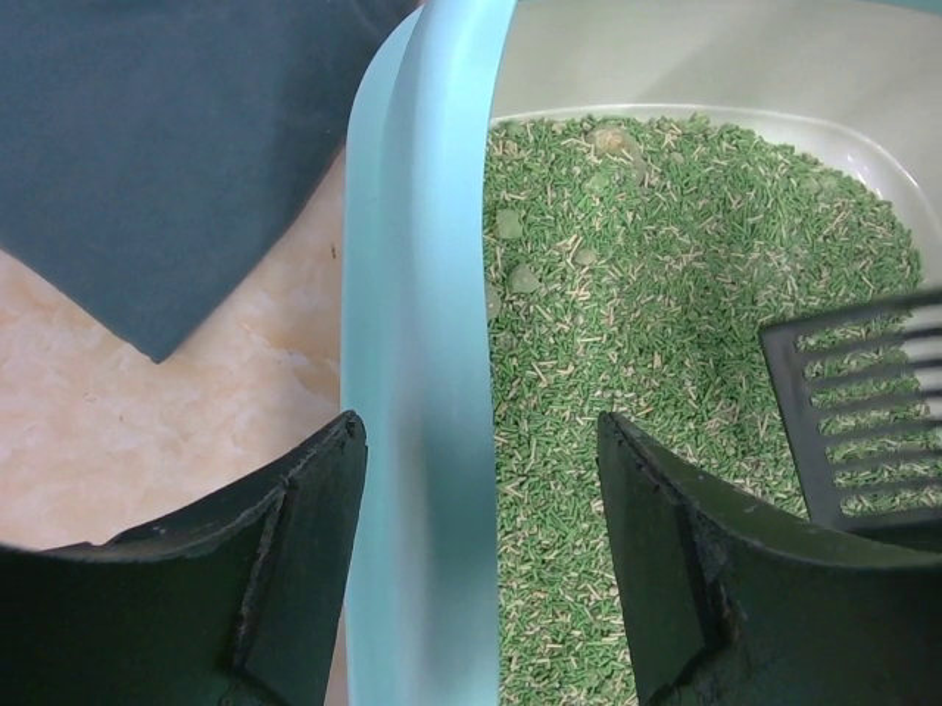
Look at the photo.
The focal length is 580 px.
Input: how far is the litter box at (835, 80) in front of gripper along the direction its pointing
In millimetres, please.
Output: 209 mm.
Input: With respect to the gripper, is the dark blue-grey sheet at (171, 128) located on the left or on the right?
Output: Left.
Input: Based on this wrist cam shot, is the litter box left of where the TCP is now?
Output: No.
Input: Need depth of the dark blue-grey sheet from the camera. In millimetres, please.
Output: 258 mm.
